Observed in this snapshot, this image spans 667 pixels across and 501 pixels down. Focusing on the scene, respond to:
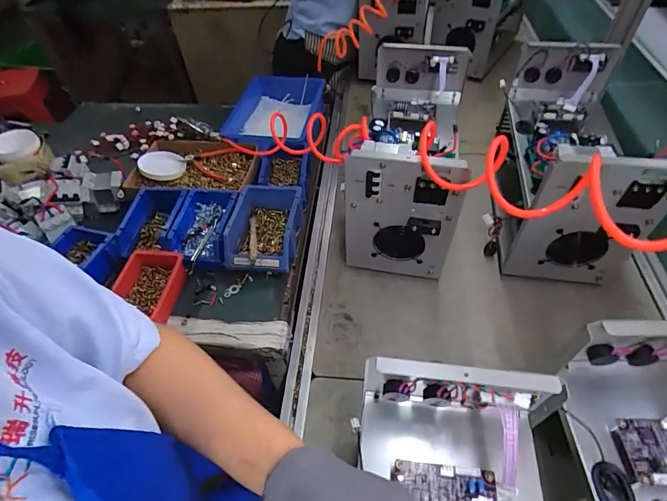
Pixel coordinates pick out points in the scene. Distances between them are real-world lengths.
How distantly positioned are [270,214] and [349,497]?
62.2 centimetres

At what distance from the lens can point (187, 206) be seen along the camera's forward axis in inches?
30.99

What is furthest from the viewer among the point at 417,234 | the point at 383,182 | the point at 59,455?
the point at 417,234

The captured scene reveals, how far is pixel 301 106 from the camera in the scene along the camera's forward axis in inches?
43.30

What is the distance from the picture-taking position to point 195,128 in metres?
1.02

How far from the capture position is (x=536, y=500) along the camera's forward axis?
0.40m

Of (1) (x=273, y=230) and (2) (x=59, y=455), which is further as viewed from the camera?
(1) (x=273, y=230)

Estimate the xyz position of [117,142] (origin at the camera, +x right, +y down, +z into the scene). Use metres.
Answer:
(-0.577, -0.289, 1.037)

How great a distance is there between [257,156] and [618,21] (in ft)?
2.66

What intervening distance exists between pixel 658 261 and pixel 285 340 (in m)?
0.78

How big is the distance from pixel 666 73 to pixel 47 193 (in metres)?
1.50

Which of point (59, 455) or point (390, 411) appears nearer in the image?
point (59, 455)

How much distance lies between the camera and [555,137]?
2.180 feet

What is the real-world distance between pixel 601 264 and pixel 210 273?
2.313 ft

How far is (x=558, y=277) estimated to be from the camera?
709 mm

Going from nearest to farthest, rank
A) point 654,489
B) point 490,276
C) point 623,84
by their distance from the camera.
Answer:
point 654,489, point 490,276, point 623,84

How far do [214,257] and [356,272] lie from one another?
274 mm

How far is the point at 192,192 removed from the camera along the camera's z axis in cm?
80.0

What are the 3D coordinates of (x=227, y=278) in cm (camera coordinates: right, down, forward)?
(-20.0, 5.3, 73.3)

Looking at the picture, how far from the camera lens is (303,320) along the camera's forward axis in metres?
0.72

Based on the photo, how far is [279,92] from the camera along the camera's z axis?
1.09m

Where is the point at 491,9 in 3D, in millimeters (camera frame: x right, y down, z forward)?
(405, -619, 997)
